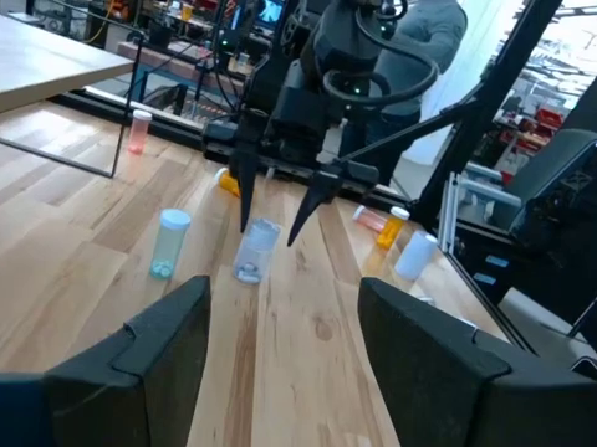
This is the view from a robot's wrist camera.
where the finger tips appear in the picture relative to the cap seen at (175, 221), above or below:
Below.
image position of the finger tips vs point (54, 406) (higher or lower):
Higher.
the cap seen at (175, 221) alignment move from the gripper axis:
Left: 8.0 centimeters; down: 6.0 centimeters.
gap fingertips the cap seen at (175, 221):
25.4 centimeters.
